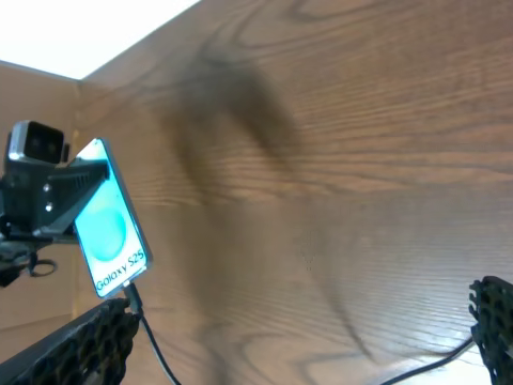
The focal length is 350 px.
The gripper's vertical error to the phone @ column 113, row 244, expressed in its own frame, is 10.3 cm down.
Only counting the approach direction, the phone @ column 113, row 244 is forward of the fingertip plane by 19.1 cm.
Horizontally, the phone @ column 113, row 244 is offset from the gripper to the left.
